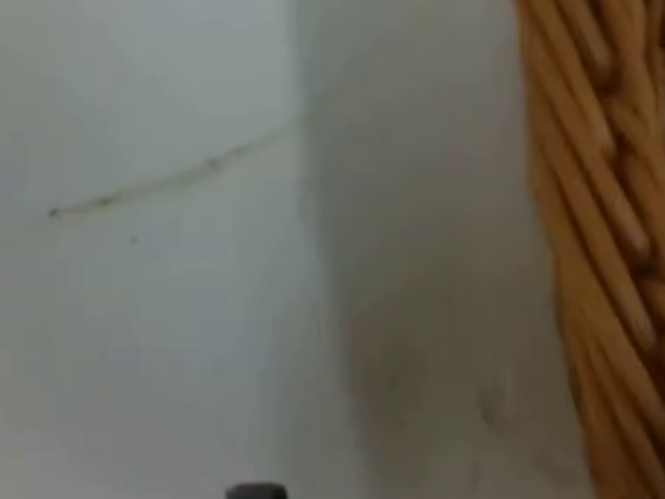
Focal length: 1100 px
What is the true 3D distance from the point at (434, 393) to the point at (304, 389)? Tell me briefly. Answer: It comes to 2.3 centimetres.
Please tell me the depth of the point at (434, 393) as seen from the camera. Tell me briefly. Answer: Maybe 19.3 centimetres.
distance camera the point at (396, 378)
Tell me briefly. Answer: 19.2 centimetres from the camera.
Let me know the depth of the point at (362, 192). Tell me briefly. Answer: 19.9 centimetres, roughly.
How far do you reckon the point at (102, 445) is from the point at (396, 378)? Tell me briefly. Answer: 5.1 centimetres
